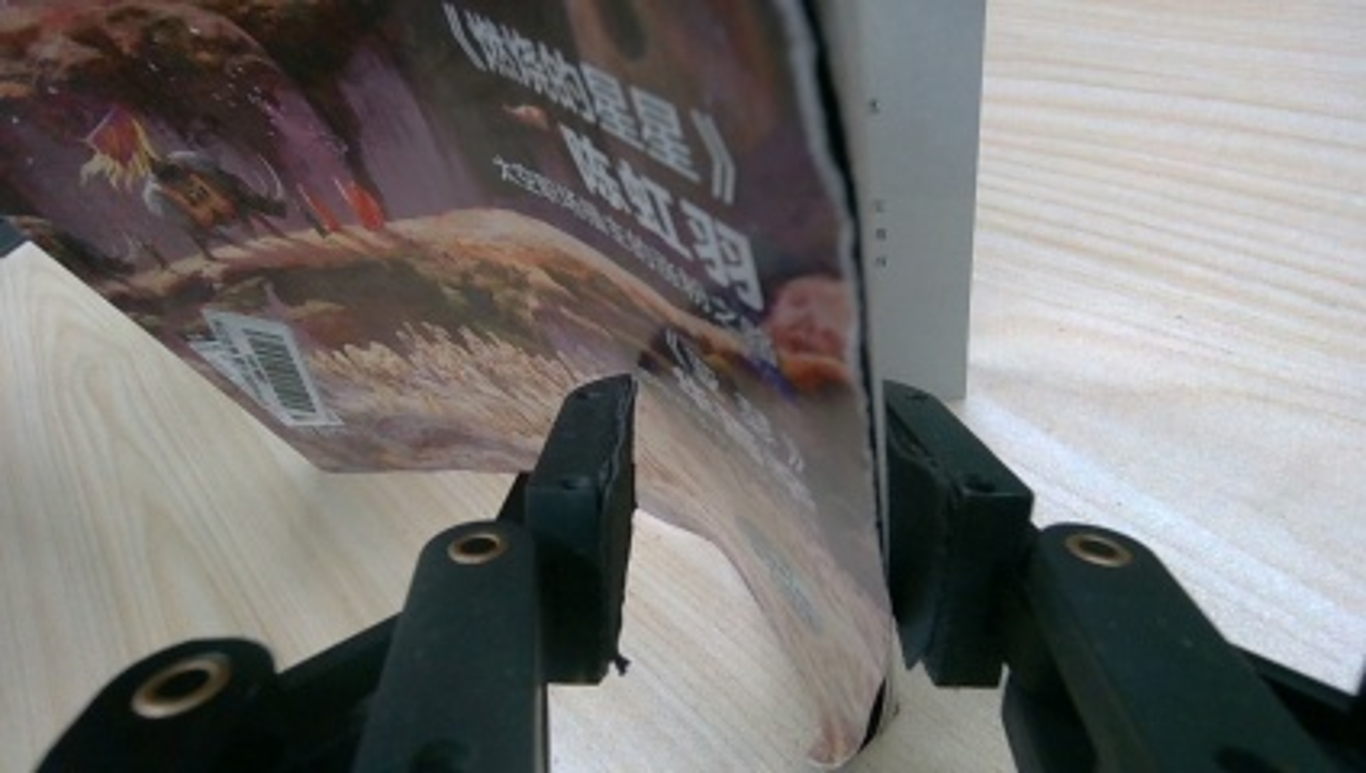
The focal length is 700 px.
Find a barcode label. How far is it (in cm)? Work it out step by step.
Location: (252, 352)
Edges: (207, 310), (333, 415)
Apparent size = √((333 - 207)² + (415 - 310)²) = 164 px
Actual size ≈ 3.8 cm
Depth = focal length · actual size / apparent size = 700 · 3.8 / 164 = 16.2 cm
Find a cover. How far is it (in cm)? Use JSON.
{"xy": [433, 207], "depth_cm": 9.8}
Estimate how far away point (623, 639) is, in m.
0.154
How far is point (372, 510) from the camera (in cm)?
19.5
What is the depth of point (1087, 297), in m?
0.177
